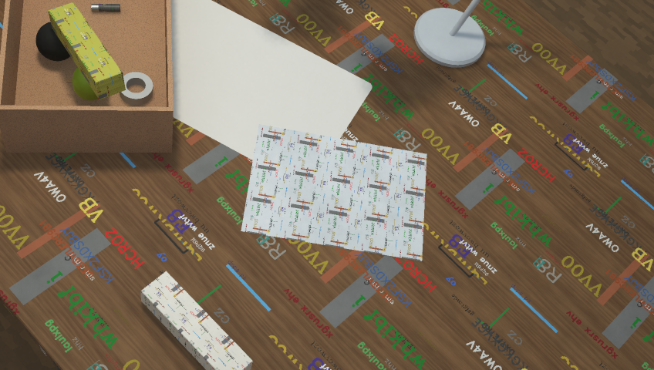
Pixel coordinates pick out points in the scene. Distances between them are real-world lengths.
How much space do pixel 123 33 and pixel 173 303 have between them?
0.537m

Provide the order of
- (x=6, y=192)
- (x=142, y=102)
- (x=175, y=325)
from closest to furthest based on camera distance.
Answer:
(x=175, y=325) → (x=6, y=192) → (x=142, y=102)

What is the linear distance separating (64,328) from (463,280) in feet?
2.040

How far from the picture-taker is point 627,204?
1.560 meters

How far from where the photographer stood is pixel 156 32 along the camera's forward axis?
157.3cm

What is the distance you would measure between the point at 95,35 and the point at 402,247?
0.597 meters

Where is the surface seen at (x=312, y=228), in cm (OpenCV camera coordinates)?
(-2.3, 7.1, 142.9)

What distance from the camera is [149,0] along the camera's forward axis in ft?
5.273

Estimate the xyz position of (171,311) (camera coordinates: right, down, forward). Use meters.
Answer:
(-0.225, 0.183, 1.277)

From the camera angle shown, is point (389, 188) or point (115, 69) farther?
point (389, 188)

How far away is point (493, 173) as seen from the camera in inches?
60.83

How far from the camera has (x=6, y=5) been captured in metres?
1.403

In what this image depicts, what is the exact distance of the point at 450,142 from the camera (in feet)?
5.131

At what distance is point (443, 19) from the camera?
5.530 ft

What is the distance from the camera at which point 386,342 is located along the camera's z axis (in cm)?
135.1

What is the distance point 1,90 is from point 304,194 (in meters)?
0.497

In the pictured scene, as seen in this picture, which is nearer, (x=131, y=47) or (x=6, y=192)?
(x=6, y=192)
